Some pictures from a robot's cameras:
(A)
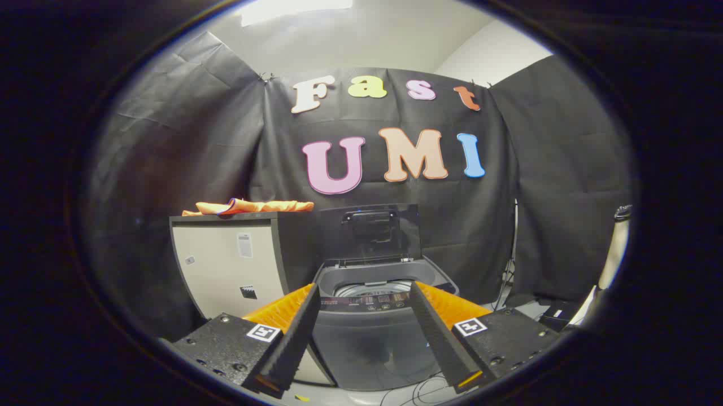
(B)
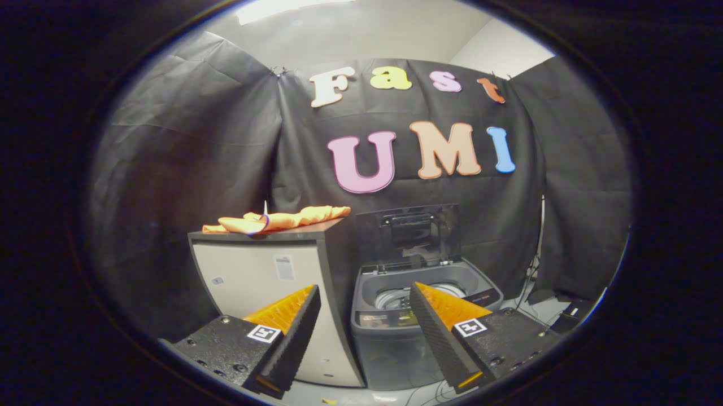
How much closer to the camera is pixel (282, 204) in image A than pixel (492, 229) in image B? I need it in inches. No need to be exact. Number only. 11
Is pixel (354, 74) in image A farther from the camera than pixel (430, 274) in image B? yes
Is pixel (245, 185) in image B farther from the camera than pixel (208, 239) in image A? yes
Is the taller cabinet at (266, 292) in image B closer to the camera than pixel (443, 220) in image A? yes
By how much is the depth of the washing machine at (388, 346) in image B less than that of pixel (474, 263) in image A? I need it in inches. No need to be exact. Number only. 22
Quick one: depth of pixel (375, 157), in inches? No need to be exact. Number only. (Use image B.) 30
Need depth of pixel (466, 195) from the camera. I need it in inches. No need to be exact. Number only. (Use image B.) 29
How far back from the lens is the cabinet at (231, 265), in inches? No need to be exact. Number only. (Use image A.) 12
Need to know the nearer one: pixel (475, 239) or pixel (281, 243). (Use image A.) pixel (281, 243)
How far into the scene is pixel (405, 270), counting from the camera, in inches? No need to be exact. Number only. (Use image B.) 22
